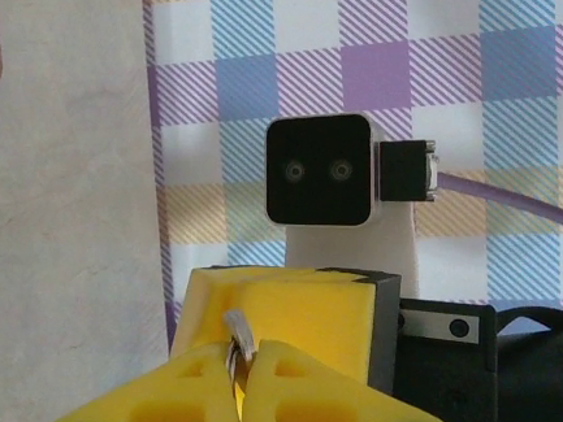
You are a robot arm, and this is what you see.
Between point (174, 404) and point (78, 264), which is nearer the lens?
Answer:
Point (174, 404)
What is the distance between the camera and point (139, 297)? Roughly is fine.
Answer:
Approximately 61 centimeters
Does point (384, 7) fall at a range of less than 40 centimeters from the camera?
Answer:
Nope
Less than 3 centimeters between the lens and point (112, 405)?
Answer:
Nope
